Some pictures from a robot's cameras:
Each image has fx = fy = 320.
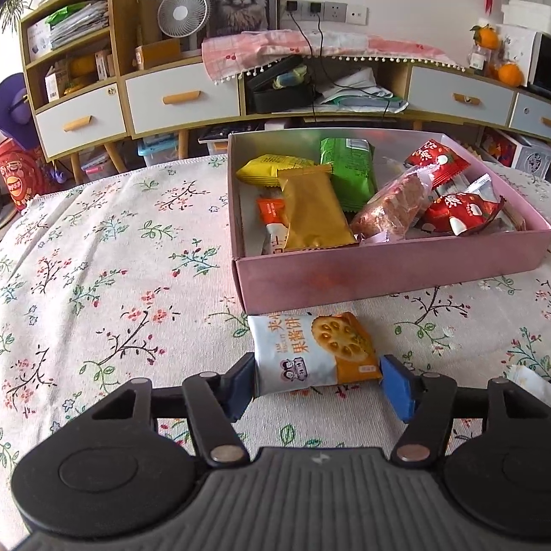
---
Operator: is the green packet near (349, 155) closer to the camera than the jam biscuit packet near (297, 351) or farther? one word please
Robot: farther
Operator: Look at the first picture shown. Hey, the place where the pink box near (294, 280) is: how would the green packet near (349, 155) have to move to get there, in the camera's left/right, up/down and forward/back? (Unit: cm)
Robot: left: 3.9 cm / down: 10.8 cm / back: 7.5 cm
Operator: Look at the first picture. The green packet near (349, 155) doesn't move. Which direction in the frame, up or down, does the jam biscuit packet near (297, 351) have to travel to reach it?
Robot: up
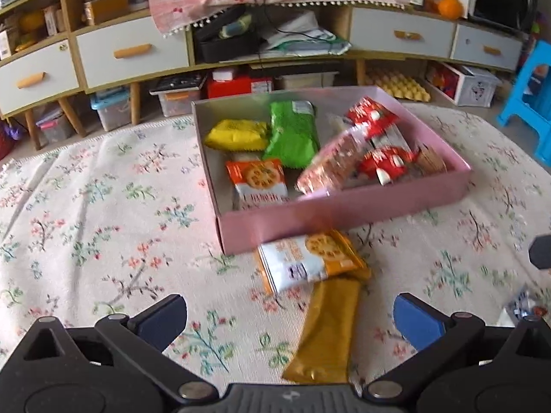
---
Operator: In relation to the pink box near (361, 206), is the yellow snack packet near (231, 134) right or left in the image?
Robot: left
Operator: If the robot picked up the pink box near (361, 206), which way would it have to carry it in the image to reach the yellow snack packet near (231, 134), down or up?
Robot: up
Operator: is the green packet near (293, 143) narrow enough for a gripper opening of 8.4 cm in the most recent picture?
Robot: yes
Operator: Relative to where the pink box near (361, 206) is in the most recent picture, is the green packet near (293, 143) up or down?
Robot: up
